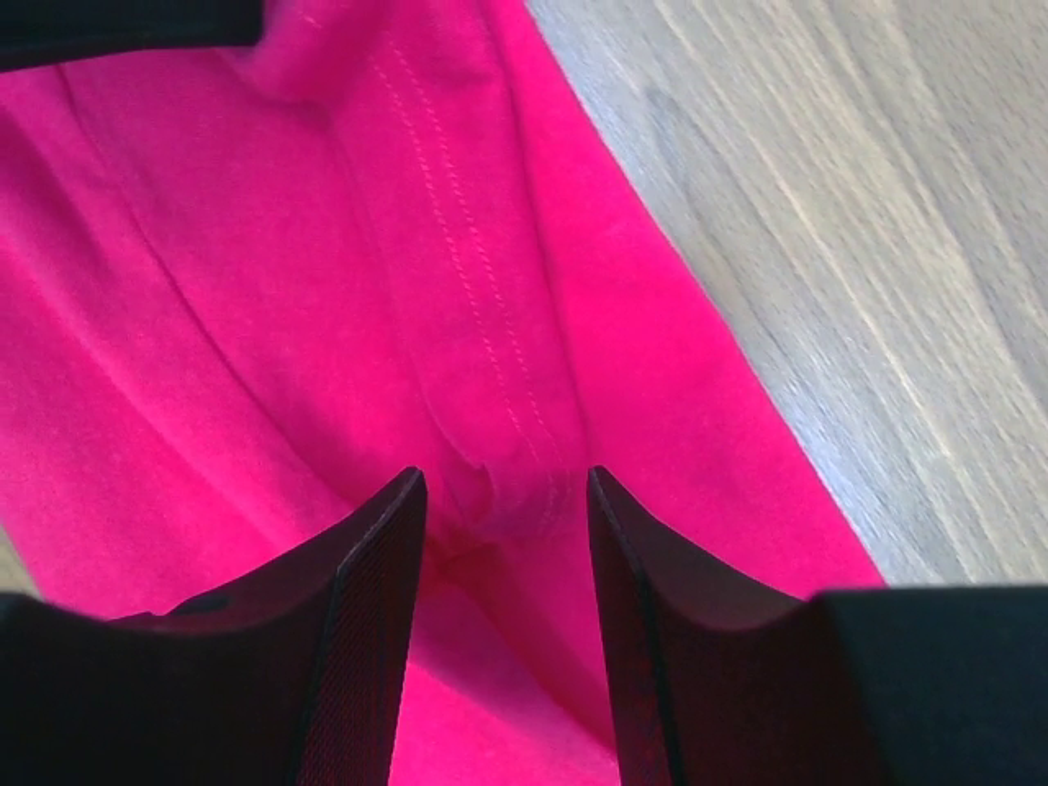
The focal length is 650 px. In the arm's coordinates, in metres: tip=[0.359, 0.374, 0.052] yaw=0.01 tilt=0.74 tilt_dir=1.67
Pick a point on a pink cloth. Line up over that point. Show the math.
Pink cloth: at (329, 257)
Where the gripper would land: (508, 471)
Error right in the image ~ -0.045 m
Error up in the image ~ 0.052 m
Image right, in the arm's axes = (cos(yaw), sin(yaw)) = (cos(0.01), sin(0.01)) = (1.000, 0.010)
Image up, in the arm's axes = (-sin(yaw), cos(yaw)) = (-0.010, 1.000)
Move = error right * image right + error up * image up = -0.045 * (1.000, 0.010) + 0.052 * (-0.010, 1.000) = (-0.046, 0.052) m
Goal = tip + move = (0.359, 0.374) + (-0.046, 0.052) = (0.313, 0.426) m
Length of the move = sqrt((-0.046)**2 + 0.052**2) = 0.069 m
Lined up before the move (within 0.02 m)? 0.069 >= 0.02, so no
